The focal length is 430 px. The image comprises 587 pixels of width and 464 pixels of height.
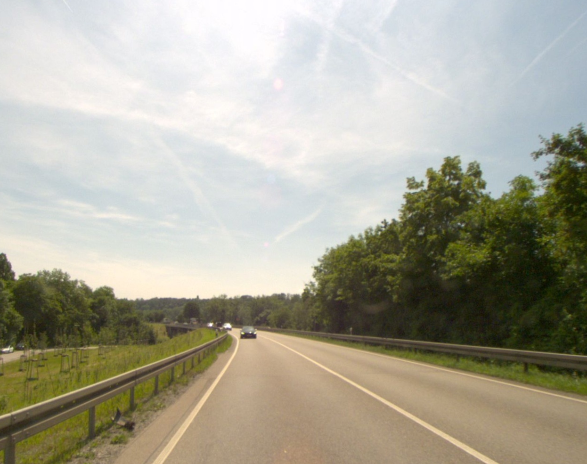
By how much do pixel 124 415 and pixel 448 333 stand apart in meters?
19.3

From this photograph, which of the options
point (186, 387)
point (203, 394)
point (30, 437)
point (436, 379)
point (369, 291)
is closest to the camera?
point (30, 437)

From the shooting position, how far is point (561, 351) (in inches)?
535

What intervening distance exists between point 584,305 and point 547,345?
1775 mm

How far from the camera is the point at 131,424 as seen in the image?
21.8 ft

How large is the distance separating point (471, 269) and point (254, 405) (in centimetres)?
1448

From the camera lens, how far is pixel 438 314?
23.8 meters

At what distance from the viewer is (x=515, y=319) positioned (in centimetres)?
1684

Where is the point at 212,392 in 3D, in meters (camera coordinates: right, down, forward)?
(-2.08, 4.02, 10.19)

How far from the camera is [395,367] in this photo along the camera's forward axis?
50.8 feet

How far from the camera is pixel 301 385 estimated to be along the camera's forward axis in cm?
1086

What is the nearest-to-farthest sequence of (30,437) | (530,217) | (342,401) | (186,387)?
(30,437), (342,401), (186,387), (530,217)

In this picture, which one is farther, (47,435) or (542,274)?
(542,274)

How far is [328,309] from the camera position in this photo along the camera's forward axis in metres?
59.5

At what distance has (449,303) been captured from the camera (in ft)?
73.2

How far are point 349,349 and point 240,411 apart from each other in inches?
733

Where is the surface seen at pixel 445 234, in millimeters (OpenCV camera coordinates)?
(9151, 365, 27571)

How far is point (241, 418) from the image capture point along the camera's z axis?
282 inches

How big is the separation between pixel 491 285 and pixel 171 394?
48.5 ft

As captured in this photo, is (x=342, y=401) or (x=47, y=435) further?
(x=342, y=401)

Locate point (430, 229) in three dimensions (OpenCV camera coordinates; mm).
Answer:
(7215, 58, 24097)

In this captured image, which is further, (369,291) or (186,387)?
(369,291)

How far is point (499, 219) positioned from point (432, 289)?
6.60 meters
